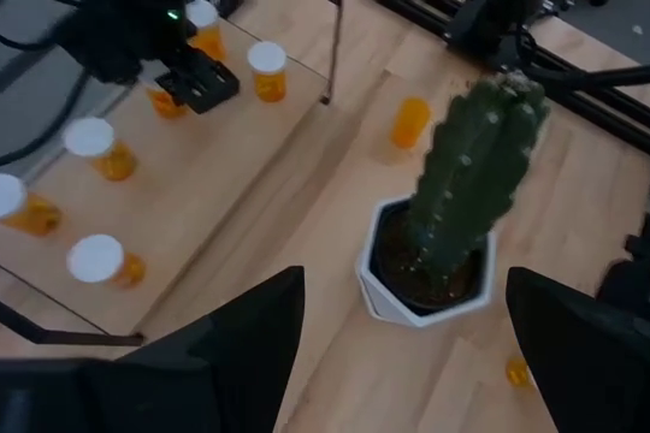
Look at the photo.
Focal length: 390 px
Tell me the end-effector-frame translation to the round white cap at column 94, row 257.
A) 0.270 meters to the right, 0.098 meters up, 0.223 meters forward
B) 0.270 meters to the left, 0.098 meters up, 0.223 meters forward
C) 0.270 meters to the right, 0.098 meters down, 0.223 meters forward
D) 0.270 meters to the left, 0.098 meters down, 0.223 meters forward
D)
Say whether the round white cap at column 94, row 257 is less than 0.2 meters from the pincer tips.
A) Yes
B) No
B)
